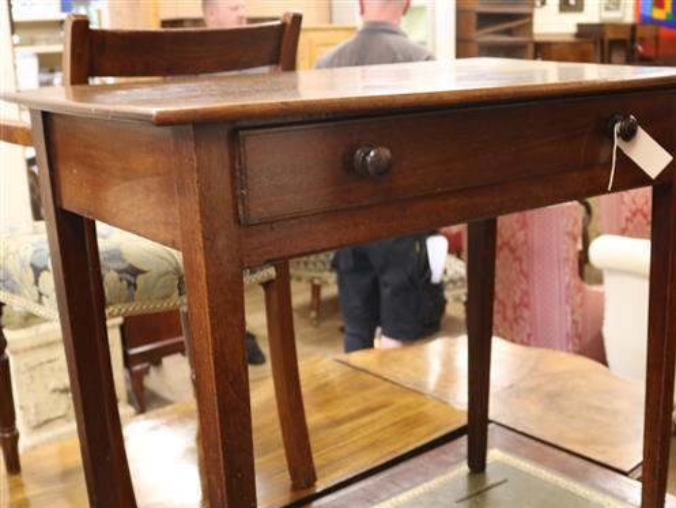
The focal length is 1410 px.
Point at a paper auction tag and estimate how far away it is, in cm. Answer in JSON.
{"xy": [645, 153], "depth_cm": 183.1}
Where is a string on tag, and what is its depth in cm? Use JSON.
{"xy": [615, 151], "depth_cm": 180.8}
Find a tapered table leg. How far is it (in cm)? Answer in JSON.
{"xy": [90, 377], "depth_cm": 182.1}
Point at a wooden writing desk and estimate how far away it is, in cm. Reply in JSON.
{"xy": [318, 200], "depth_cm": 154.0}
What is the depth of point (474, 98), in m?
1.596
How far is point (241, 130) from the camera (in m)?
1.473
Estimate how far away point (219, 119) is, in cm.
143.4
